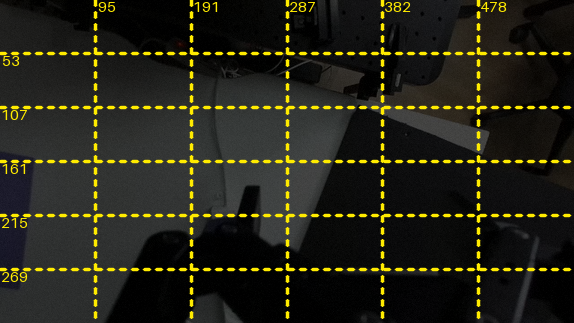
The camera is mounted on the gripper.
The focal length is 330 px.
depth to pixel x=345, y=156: 64.5 centimeters.
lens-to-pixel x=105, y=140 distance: 59.1 centimeters.
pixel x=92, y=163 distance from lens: 59.6 centimeters.
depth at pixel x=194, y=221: 63.9 centimeters.
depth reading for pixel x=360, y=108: 62.9 centimeters.
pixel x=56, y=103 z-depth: 57.0 centimeters.
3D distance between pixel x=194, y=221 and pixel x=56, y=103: 31.6 centimeters.
